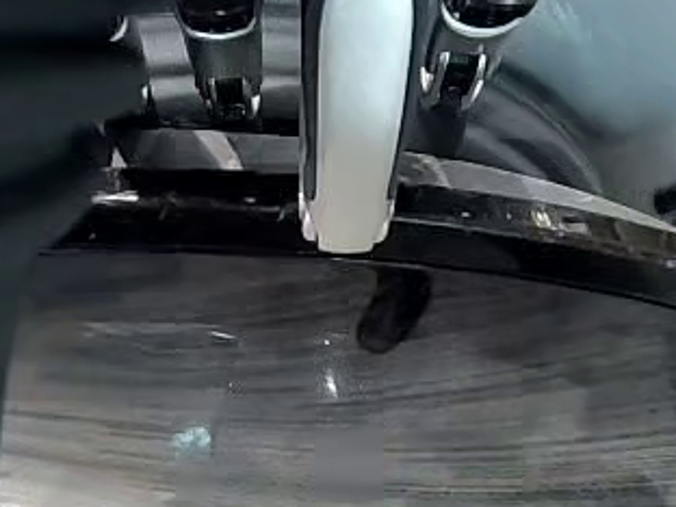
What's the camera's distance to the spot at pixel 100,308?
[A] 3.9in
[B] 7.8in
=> [B]
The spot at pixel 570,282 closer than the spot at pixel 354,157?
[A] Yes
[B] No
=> [B]
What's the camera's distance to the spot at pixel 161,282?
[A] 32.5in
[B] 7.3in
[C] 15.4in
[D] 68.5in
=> [B]
